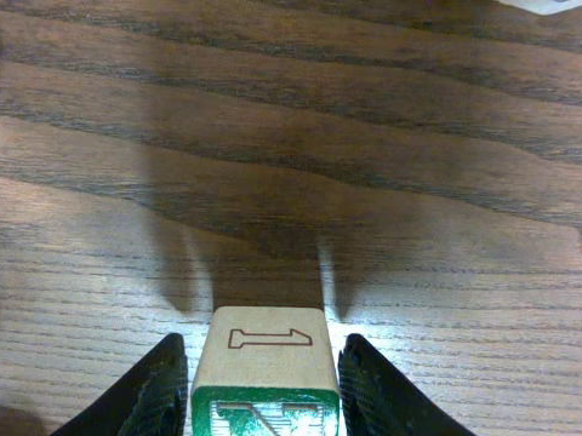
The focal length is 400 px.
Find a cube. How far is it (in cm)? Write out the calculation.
Location: (266, 393)
Edges: (198, 371), (335, 371)
Apparent size = 335 − 198 = 137 px
Real size ≈ 2.8 cm
Distance from the camera = focal length × real size ÷ apparent size = 400 × 2.8 ÷ 137 = 8.2 cm
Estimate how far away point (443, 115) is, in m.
0.088
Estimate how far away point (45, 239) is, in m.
0.102
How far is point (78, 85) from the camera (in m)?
0.090
